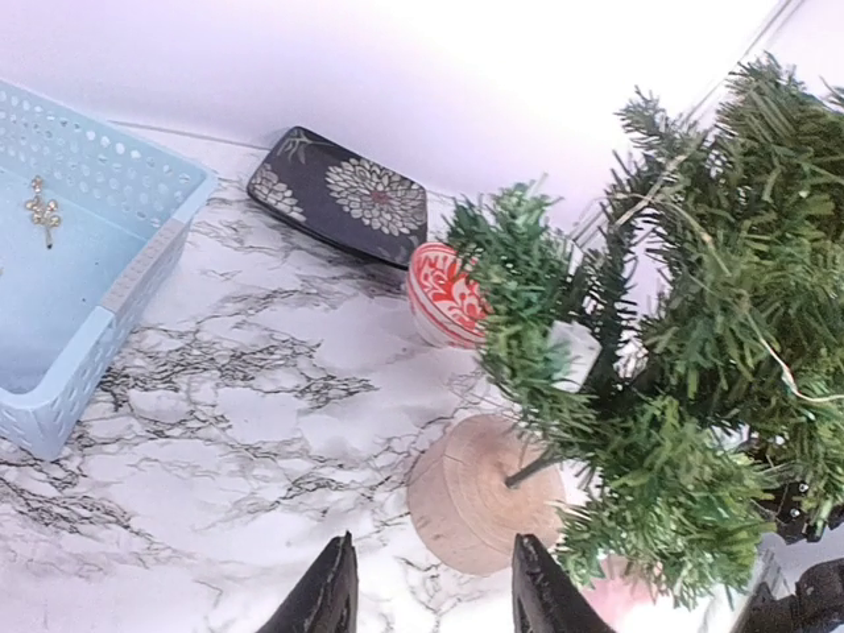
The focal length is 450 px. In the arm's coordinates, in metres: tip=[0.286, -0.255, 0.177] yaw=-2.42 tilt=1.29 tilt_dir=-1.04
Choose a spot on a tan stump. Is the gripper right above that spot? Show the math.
Tan stump: pixel (467, 517)
Where the gripper would land: (265, 616)
Gap right in the image ≈ 0.100 m
Gap up in the image ≈ 0.070 m
Image right, in the arm's axes = (cos(yaw), sin(yaw)) = (cos(-2.42), sin(-2.42)) = (-0.751, -0.661)
Image up, in the arm's axes = (-sin(yaw), cos(yaw)) = (0.661, -0.751)
Move = gap right × image right + gap up × image up = 0.100 × (-0.751, -0.661) + 0.070 × (0.661, -0.751) = (-0.029, -0.119) m
Target = tip + move = (0.286, -0.255) + (-0.029, -0.119) = (0.257, -0.374) m
Length of the move = √((-0.029)² + (-0.119)²) = 0.122 m
Lined up (within 0.02 m)? 0.122 ≥ 0.02, so no
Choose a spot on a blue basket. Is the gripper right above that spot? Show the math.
Blue basket: pixel (74, 297)
Where the gripper would land: (265, 616)
Gap right in the image ≈ -0.182 m
Gap up in the image ≈ 0.153 m
Image right, in the arm's axes = (cos(yaw), sin(yaw)) = (cos(-2.42), sin(-2.42)) = (-0.751, -0.661)
Image up, in the arm's axes = (-sin(yaw), cos(yaw)) = (0.661, -0.751)
Move = gap right × image right + gap up × image up = -0.182 × (-0.751, -0.661) + 0.153 × (0.661, -0.751) = (0.238, 0.005) m
Target = tip + move = (0.286, -0.255) + (0.238, 0.005) = (0.524, -0.250) m
Length of the move = √(0.238² + 0.005²) = 0.238 m
Lined up (within 0.02 m)? 0.238 ≥ 0.02, so no
